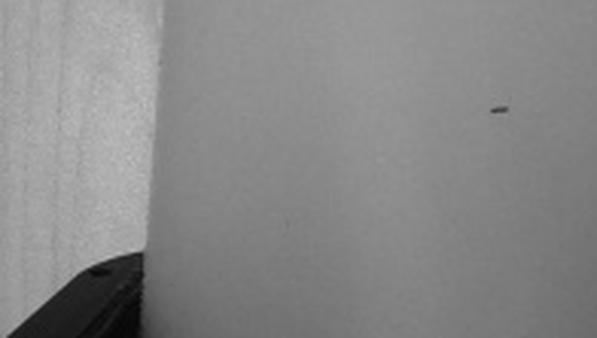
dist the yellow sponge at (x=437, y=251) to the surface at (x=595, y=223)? 17 mm
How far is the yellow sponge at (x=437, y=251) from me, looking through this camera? 66 mm
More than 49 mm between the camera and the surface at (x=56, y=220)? Yes
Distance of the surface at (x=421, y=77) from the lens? 71 mm
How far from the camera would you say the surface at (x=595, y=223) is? 66 mm
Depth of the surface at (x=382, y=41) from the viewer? 73 mm
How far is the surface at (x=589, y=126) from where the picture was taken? 69 mm
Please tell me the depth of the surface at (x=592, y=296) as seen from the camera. 64 mm
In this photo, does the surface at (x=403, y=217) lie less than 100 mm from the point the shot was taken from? Yes
